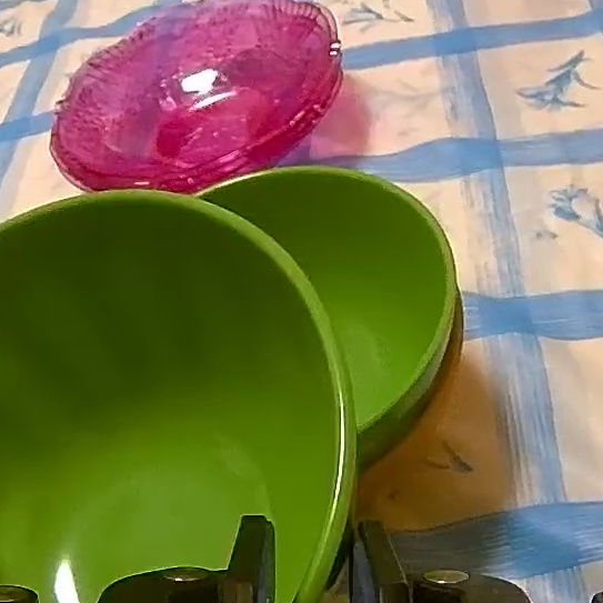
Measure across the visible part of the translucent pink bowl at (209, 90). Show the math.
True size: about 18.4 cm
Edge pixels: (51, 147), (338, 45)
Apparent size = sqrt((338 - 51)^2 + (147 - 45)^2) = 305 px
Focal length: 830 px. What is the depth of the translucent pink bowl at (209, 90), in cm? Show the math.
Depth = focal length * true size / apparent size = 830 * 18.4 / 305 = 50.1 cm
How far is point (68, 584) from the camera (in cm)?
20.0
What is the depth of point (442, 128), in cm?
48.2
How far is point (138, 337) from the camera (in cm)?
20.4
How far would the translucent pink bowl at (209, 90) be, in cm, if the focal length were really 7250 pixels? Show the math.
Depth = focal length * true size / apparent size = 7250 * 18.4 / 305 = 437.4 cm
